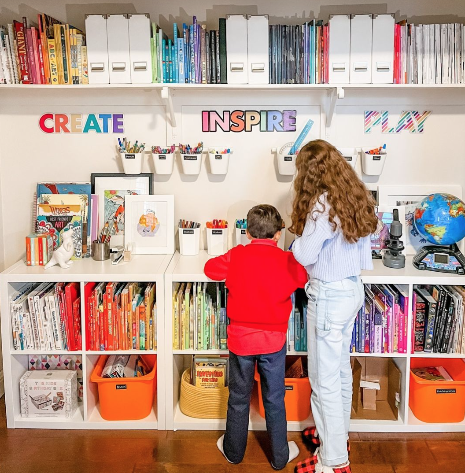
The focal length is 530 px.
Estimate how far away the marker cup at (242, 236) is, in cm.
267.0
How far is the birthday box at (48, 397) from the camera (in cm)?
254.5
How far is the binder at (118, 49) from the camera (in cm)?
245.7
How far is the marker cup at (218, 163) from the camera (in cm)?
267.6
